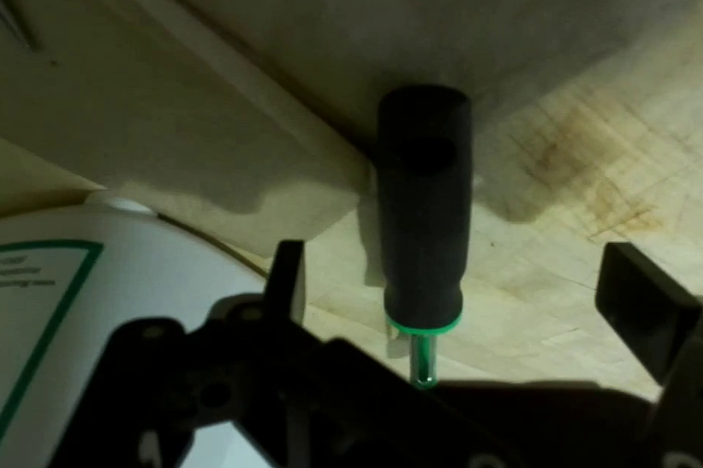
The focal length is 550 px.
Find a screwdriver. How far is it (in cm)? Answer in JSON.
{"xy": [423, 118], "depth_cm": 13.7}
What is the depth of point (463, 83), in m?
0.14
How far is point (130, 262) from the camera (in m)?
0.18
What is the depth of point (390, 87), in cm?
14.5
